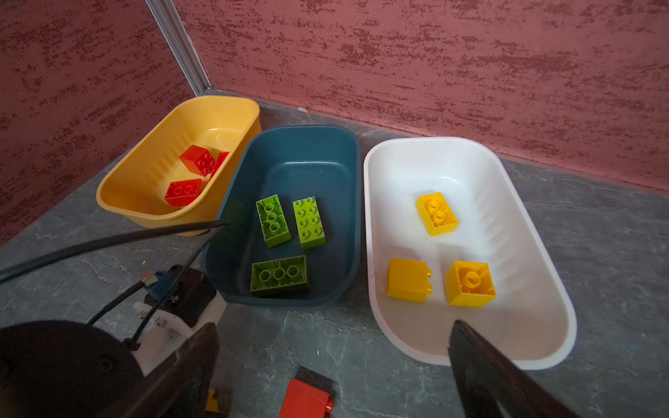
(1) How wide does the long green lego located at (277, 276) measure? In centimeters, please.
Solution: 3.7 centimeters
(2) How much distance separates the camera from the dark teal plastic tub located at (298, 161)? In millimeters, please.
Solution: 394 millimeters
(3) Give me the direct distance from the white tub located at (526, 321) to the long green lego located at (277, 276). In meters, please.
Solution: 0.255 meters
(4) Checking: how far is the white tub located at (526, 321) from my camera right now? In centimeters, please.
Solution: 22.4 centimeters
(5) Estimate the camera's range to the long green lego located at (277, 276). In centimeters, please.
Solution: 27.5 centimeters
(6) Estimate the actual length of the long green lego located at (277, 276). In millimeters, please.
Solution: 65 millimeters
